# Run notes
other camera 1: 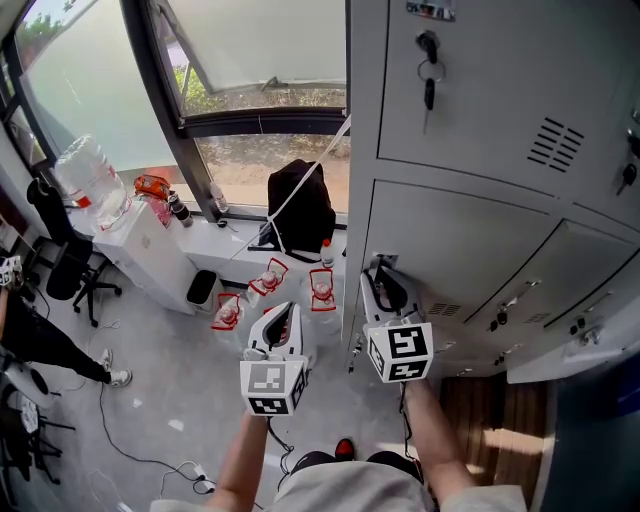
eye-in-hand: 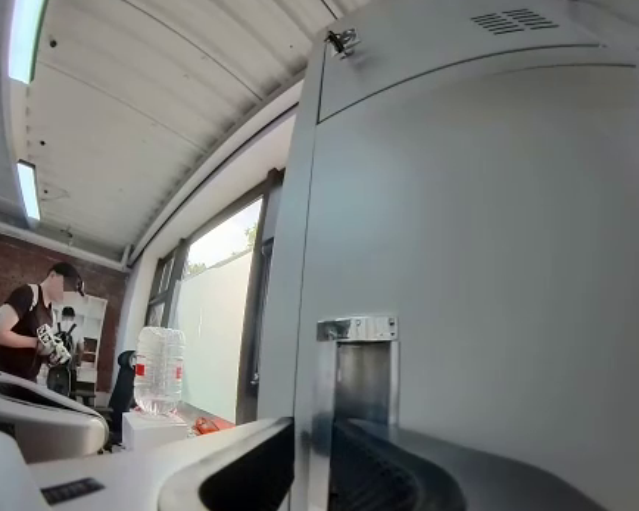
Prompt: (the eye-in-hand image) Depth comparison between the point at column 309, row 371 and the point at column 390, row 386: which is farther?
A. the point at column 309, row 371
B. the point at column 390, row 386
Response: A

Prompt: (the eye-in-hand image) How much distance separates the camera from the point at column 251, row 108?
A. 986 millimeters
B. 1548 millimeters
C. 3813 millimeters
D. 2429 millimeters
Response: B

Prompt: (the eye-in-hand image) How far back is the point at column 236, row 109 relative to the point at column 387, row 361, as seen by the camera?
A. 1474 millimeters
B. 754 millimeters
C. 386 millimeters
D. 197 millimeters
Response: A

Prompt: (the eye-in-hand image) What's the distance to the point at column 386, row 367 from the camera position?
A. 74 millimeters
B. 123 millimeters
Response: A

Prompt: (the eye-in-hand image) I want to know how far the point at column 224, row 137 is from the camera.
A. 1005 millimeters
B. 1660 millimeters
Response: B

